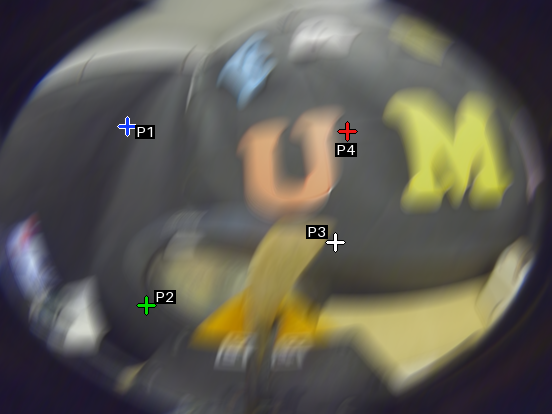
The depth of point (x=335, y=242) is 519 millimetres.
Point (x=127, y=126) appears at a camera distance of 550 millimetres.
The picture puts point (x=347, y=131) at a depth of 476 millimetres.
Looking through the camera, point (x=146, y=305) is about 567 millimetres away.
